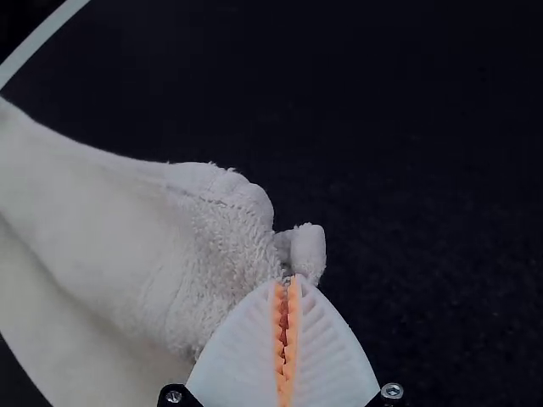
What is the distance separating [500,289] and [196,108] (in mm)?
258

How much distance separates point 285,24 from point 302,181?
0.187 metres

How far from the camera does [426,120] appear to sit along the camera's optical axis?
272mm

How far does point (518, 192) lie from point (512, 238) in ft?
0.096

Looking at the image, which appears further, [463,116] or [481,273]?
[463,116]

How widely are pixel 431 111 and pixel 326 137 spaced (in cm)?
7.0

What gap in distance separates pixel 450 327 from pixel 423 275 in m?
0.031

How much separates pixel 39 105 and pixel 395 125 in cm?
41.9

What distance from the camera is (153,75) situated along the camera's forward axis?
0.409 m

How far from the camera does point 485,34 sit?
303 mm

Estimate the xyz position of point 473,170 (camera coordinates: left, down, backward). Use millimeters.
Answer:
(-109, -24, -240)

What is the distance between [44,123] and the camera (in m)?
0.445

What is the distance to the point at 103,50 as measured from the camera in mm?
498

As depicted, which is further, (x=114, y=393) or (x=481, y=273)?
(x=481, y=273)

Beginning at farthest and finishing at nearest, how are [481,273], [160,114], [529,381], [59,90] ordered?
[59,90]
[160,114]
[481,273]
[529,381]

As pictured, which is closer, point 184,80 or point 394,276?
point 394,276

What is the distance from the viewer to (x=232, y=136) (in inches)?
12.56

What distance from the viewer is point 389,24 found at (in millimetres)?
342

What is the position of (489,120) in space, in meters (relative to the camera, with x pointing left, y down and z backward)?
(-0.130, -0.056, -0.256)

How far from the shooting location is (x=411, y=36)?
32.4cm

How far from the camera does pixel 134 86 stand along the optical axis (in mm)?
411

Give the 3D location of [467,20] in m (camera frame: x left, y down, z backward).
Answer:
(-0.153, -0.154, -0.319)

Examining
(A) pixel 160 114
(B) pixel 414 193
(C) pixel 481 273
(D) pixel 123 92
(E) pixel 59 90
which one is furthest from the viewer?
(E) pixel 59 90
